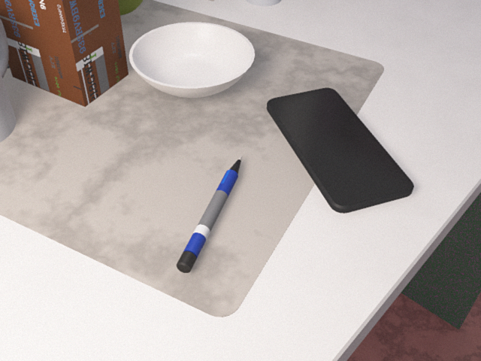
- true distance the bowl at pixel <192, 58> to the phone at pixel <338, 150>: 20.1 centimeters
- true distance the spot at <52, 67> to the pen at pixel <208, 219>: 22.5 centimeters
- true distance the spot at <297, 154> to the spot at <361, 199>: 7.2 centimeters
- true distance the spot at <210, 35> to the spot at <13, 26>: 19.2 centimeters
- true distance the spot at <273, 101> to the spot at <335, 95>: 6.1 centimeters
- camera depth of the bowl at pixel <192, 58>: 57.5 centimeters
